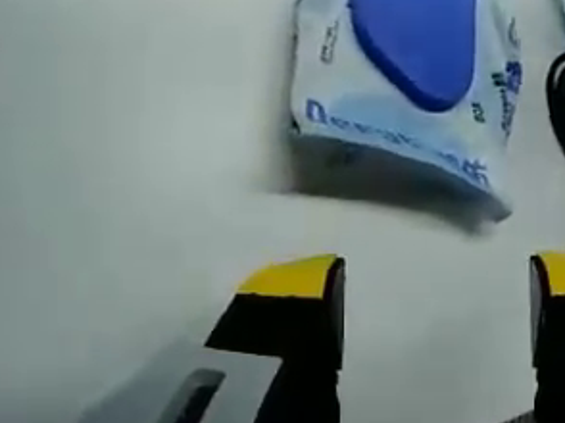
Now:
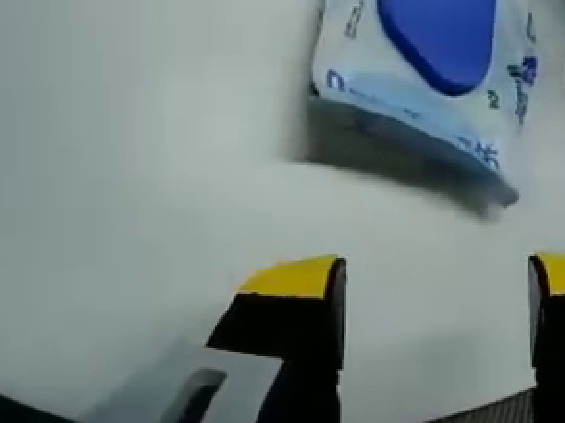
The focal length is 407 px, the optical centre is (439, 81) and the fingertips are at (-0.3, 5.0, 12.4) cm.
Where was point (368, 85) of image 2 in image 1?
[349, 112]
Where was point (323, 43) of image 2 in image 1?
[300, 71]
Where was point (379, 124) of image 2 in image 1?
[364, 154]
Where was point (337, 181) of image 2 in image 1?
[322, 210]
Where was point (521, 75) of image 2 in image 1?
[506, 83]
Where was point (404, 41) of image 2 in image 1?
[383, 58]
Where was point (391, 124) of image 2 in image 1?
[376, 153]
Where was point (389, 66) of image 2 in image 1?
[369, 87]
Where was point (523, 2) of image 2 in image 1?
[505, 5]
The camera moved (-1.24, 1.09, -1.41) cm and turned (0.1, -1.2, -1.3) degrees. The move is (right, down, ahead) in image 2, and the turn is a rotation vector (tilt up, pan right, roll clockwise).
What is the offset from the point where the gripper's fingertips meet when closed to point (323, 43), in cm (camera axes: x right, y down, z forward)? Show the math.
Same point in image 1: (300, 71)
Lens distortion: too large to triangulate
Depth ≈ 16.9 cm
Right of the camera = (x - centre x) · depth / focal length = (323 - 439) · 16.9 / 407 = -4.8 cm
Down from the camera = (y - centre y) · depth / focal length = (43 - 81) · 16.9 / 407 = -1.6 cm
From the fingertips = (right, down, depth) - fingertips = (-4.8, -1.6, 16.9) - (-0.3, 5.0, 12.4) = (-4.5, -6.6, 4.5) cm
Would the fingertips close on that exact spot? no
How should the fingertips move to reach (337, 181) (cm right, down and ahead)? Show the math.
Same point in image 1: (322, 210)
Lens distortion: too large to triangulate
Depth ≈ 15.5 cm
Right of the camera ≈ -4.1 cm
Down from the camera ≈ 4.0 cm
From the fingertips = (right, down, depth) - fingertips = (-4.1, 4.0, 15.5) - (-0.3, 5.0, 12.4) = (-3.8, -1.0, 3.1) cm
Would the fingertips close on that exact spot? no
